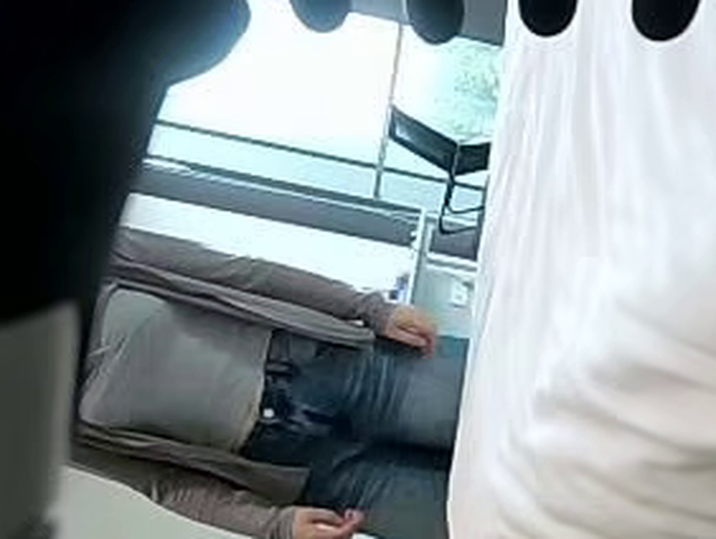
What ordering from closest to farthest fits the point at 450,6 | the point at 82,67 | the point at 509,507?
the point at 82,67
the point at 450,6
the point at 509,507

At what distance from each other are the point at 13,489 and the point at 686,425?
14.95 inches

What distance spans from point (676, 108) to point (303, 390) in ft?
2.555

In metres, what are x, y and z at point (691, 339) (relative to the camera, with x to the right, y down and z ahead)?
(0.154, 0.032, 0.368)

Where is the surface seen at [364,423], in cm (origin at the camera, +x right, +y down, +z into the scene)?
(1.1, 20.8, 113.5)

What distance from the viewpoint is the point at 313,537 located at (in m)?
1.118

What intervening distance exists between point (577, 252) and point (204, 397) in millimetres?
697

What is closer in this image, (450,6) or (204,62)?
(204,62)

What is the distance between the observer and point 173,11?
0.194ft

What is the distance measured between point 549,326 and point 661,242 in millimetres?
205

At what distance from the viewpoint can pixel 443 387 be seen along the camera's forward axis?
111.9 cm

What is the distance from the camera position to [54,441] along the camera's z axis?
7.3 cm

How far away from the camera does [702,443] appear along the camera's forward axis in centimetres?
39.1

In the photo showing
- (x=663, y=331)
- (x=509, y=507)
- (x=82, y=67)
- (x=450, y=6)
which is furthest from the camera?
(x=509, y=507)

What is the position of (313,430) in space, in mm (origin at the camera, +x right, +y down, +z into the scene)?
(-59, 217, 1139)

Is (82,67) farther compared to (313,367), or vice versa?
(313,367)

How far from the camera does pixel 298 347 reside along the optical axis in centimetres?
114.2

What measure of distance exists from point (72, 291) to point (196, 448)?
1.129 meters

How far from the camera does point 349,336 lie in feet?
3.728

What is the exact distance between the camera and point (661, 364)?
0.399 metres

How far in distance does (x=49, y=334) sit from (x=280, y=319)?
1.078m

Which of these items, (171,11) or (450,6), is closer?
(171,11)

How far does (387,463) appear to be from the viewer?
3.720 feet
